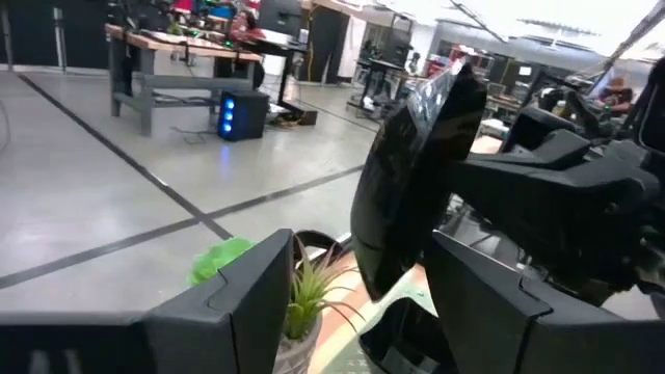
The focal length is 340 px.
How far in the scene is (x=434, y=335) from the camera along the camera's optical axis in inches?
11.94

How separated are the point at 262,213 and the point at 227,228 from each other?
0.321m

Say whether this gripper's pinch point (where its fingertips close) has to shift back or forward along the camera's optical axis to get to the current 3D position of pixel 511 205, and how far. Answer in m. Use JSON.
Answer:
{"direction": "forward", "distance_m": 0.044}

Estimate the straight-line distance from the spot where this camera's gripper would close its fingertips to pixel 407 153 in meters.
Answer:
0.040

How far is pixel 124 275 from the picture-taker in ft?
5.149

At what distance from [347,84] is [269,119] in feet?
8.435

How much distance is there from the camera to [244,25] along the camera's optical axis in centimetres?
368.6

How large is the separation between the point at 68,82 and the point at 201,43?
189.8 cm

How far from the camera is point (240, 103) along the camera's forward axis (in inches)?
132.85

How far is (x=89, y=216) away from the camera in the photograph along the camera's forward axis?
1.885 meters

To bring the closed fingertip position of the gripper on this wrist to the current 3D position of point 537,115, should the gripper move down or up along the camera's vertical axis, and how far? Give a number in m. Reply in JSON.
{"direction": "up", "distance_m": 0.068}

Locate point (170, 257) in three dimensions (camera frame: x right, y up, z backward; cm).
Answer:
(-85.7, -35.3, -175.2)

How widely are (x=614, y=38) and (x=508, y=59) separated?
1.230 meters

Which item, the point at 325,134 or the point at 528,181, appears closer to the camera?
the point at 528,181

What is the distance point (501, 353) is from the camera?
68mm

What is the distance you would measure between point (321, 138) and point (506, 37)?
3203 millimetres

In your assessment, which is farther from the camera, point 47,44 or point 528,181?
point 47,44

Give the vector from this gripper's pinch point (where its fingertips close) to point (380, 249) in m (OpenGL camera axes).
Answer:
(0.008, -0.005, -0.024)

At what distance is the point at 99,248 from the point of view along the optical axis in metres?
1.681

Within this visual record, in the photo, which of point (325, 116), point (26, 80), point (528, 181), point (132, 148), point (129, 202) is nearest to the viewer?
point (528, 181)

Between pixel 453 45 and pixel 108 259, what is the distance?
5.516m

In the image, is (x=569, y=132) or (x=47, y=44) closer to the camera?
(x=569, y=132)

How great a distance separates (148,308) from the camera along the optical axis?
144.1 centimetres

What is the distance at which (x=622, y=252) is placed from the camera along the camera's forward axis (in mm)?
140

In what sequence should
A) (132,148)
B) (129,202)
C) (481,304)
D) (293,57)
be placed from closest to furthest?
1. (481,304)
2. (129,202)
3. (132,148)
4. (293,57)

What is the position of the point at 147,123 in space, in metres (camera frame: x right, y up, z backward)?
(-1.729, 0.615, -3.080)

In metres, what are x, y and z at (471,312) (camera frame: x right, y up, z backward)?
(0.032, -0.029, -0.079)
